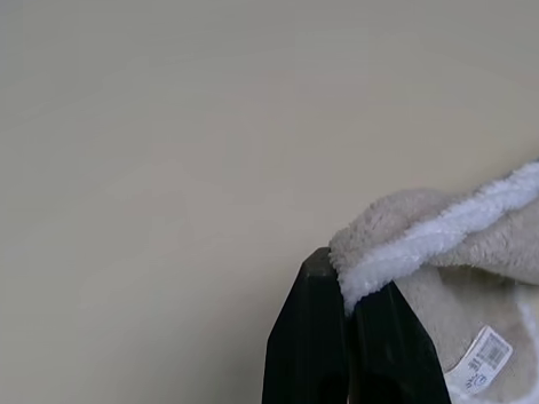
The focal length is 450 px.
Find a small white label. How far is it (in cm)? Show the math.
Location: (490, 351)
Edges: (460, 388), (501, 337)
Size in pixels = sqrt((501 - 460)**2 + (388 - 337)**2) = 65 px
Real size ~ 3.3 cm
Depth = focal length * real size / size in pixels = 450 * 3.3 / 65 = 22.8 cm
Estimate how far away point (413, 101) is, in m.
0.40
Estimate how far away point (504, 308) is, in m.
0.24
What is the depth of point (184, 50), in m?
0.47
